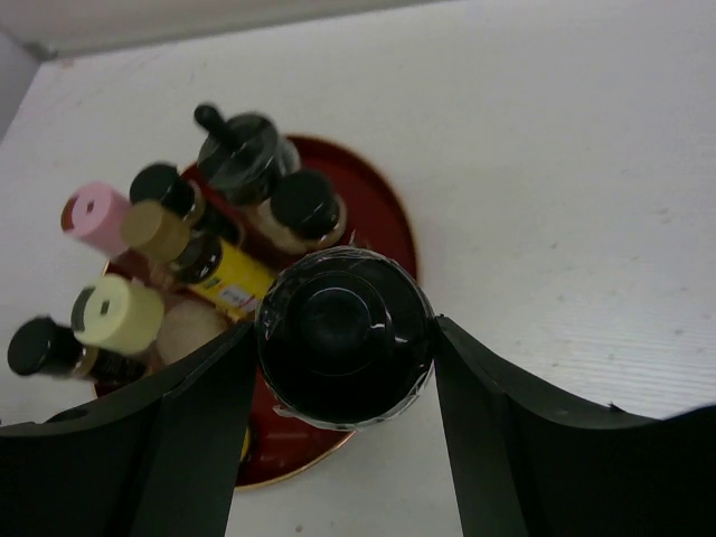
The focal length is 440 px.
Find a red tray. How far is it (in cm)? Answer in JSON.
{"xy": [286, 446], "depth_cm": 32.2}
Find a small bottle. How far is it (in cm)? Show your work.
Pixel: (217, 271)
Edge pixels: (179, 280), (207, 235)
Apparent size = sqrt((207 - 179)^2 + (280 - 235)^2) = 53 px
True size ≈ 3.3 cm
Depth = focal length * true size / apparent size = 440 * 3.3 / 53 = 27.4 cm
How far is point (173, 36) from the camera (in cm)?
56.9
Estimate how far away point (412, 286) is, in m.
0.139
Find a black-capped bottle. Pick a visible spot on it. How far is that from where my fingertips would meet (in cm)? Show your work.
Where the fingertips would meet: pixel (345, 329), depth ≈ 14.9 cm
Black-capped bottle: pixel (347, 329), depth ≈ 13.2 cm
Ahead = object depth - fingertip depth = 13.2 - 14.9 = -1.7 cm
Right of the fingertips ≈ 0.1 cm
Down from the fingertips ≈ -0.2 cm
Straight-line distance = sqrt(ahead^2 + right^2 + down^2) = sqrt((-1.7)^2 + 0.1^2 + (-0.2)^2) = 1.7 cm
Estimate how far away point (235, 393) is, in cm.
12.2
